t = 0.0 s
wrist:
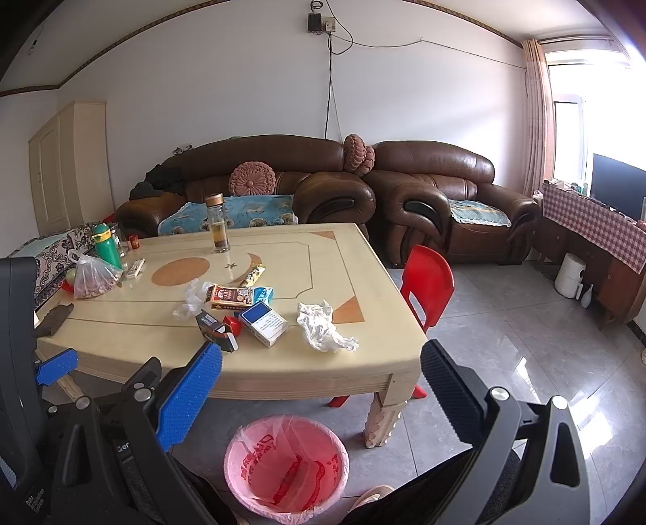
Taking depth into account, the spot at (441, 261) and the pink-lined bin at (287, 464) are 0.766 meters apart.
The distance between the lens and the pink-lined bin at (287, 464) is 0.551 meters.
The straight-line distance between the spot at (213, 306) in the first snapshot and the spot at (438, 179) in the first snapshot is 2.114 meters.
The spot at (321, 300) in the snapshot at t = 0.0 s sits 0.575 meters from the camera.
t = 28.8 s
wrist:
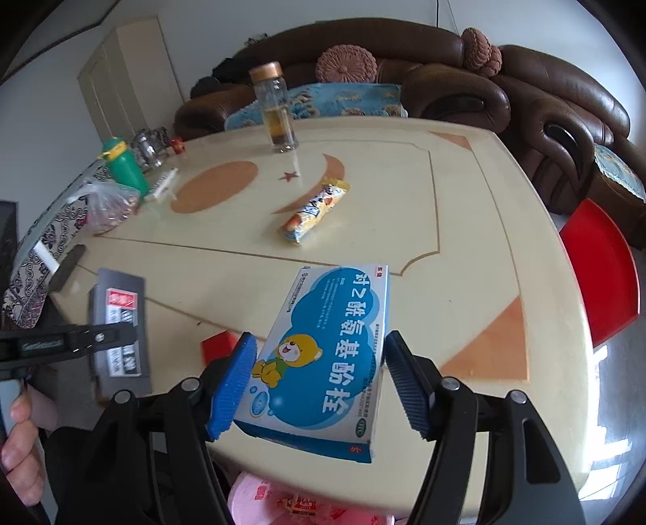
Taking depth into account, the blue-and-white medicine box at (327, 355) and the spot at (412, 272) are 0.173 meters apart.
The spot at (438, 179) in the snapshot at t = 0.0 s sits 1.905 meters from the camera.
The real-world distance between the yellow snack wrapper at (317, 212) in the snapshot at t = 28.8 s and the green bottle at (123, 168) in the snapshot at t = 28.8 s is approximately 0.573 meters.
